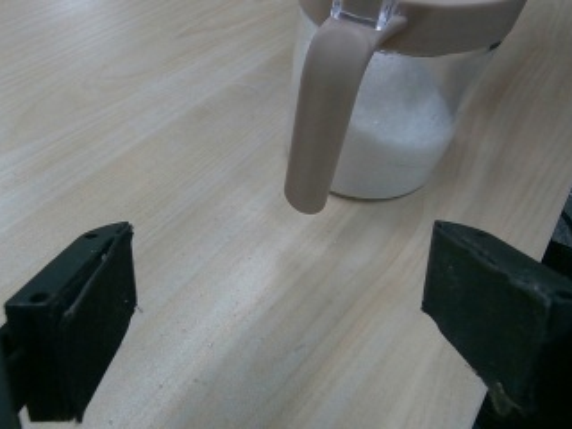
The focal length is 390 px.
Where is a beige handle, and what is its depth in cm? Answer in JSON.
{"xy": [344, 43], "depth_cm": 10.9}
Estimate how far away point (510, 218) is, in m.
0.184
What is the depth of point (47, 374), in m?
0.066
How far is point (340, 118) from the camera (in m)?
0.121
